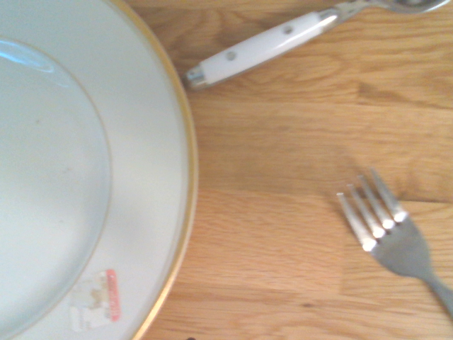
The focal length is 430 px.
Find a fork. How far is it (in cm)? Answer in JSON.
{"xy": [395, 242], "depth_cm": 22.1}
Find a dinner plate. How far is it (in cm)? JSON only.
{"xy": [98, 149], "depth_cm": 22.8}
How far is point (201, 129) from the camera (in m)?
0.233
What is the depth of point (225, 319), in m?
0.221
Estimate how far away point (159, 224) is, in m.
0.208
